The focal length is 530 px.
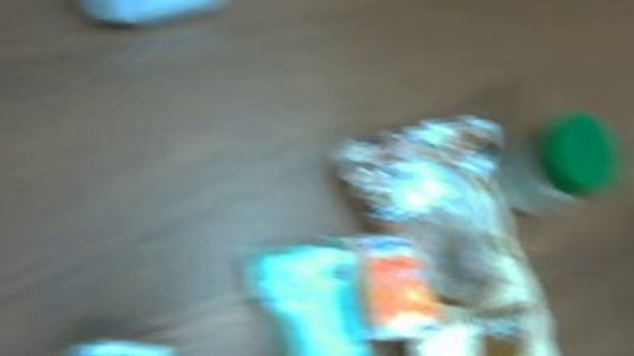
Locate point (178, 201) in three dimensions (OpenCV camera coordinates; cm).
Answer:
(-10.1, 1.8, 39.7)

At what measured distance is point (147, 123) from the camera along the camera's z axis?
0.408 m

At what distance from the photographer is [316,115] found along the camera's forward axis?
0.444m

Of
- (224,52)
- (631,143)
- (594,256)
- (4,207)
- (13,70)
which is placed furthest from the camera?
(631,143)

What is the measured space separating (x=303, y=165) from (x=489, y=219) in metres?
0.165

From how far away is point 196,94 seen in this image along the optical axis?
42.4 cm

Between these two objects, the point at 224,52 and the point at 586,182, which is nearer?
the point at 586,182

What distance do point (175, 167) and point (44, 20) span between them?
14.5 centimetres

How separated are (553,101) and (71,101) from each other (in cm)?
43.1

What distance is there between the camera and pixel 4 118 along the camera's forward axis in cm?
38.5

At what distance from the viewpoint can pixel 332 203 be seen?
42.6 cm

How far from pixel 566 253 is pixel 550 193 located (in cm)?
9.2

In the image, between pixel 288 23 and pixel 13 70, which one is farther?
pixel 288 23

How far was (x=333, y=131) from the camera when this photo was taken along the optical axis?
444mm

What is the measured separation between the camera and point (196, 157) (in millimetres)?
410

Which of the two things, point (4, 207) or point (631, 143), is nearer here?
point (4, 207)

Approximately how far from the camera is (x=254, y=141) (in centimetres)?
42.4

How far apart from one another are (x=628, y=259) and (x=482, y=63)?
239 millimetres

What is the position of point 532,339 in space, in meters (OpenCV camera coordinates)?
(0.188, 0.140, 0.435)

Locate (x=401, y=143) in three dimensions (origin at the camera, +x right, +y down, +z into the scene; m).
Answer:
(0.069, -0.028, 0.420)

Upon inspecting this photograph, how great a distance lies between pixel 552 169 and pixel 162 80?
0.309 metres

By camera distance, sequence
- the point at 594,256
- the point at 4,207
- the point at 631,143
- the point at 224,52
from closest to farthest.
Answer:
1. the point at 4,207
2. the point at 224,52
3. the point at 594,256
4. the point at 631,143

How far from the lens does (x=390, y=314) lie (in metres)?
0.359
